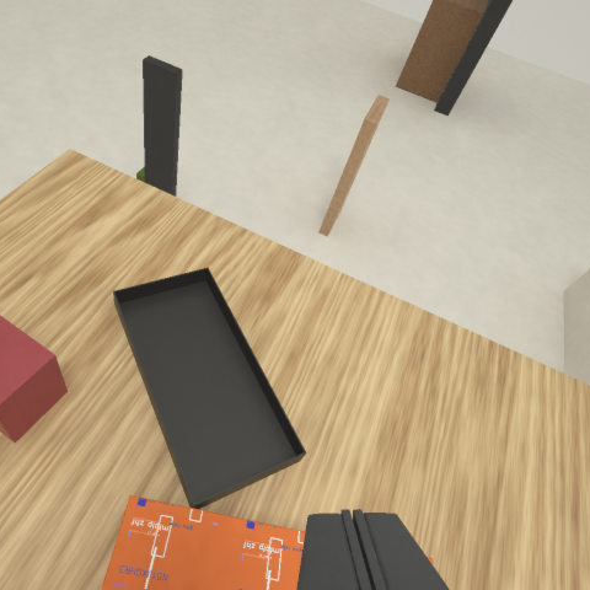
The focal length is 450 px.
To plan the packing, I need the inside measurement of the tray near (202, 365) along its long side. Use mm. 244 millimeters
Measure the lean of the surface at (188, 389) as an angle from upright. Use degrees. 90 degrees
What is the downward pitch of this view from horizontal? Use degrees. 50 degrees
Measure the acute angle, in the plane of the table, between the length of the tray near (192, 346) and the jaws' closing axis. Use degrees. 64 degrees
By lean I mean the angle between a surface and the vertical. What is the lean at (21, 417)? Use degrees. 0 degrees
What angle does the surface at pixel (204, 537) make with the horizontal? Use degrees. 0 degrees
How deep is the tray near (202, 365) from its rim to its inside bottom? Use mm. 24 millimeters
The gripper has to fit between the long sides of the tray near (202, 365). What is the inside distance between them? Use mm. 114 millimeters
